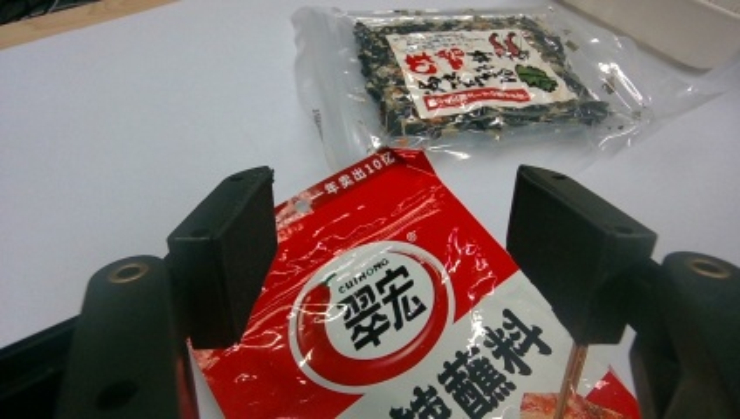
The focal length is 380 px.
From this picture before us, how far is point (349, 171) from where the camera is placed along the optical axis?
8.51 inches

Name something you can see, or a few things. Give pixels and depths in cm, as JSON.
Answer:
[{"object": "red packet", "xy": [411, 315], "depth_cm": 18.3}]

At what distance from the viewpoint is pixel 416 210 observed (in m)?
0.214

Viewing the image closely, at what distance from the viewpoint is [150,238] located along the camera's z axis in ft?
0.665

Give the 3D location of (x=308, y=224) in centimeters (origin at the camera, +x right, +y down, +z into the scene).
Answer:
(-3.3, 0.8, 20.0)

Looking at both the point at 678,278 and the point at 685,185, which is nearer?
the point at 678,278

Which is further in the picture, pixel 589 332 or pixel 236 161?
pixel 236 161

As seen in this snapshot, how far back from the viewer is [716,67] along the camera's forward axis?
1.111ft

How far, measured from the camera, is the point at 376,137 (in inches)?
9.47

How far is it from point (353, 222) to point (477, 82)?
0.489 ft

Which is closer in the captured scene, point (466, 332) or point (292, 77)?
point (466, 332)

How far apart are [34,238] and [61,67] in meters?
0.153

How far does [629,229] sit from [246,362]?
0.150 metres

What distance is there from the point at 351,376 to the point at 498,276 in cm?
9.1

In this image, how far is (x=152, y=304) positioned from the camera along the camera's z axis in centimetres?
6.4

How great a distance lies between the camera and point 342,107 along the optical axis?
255mm

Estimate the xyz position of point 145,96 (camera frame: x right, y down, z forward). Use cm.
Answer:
(-15.8, -8.0, 26.5)

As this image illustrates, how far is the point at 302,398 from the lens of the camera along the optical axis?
0.515ft
